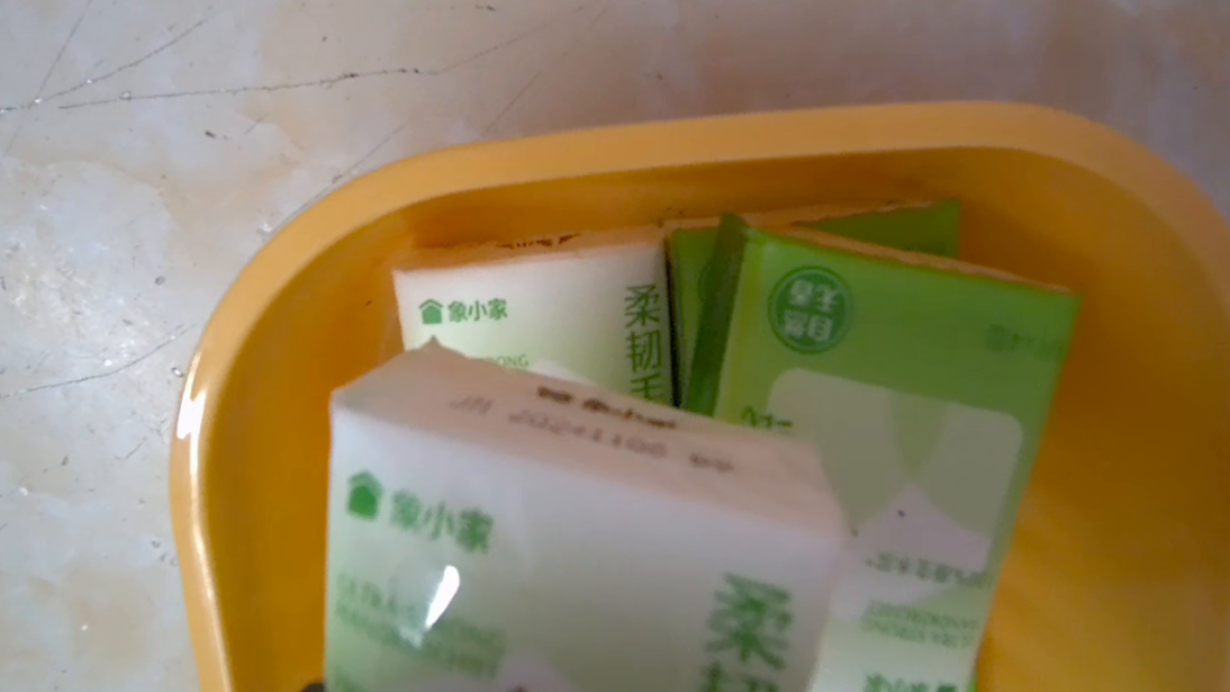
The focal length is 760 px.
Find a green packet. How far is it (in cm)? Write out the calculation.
Position in the image: (536, 599)
Edges: (325, 665), (809, 678)
Size in the image = √((809 - 325)² + (678 - 665)²) = 484 px
Actual size ≈ 4.8 cm
Depth = focal length × actual size / size in the image = 760 × 4.8 / 484 = 7.5 cm
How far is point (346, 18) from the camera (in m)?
0.16
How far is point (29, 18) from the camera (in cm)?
16.2
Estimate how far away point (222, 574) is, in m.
0.12
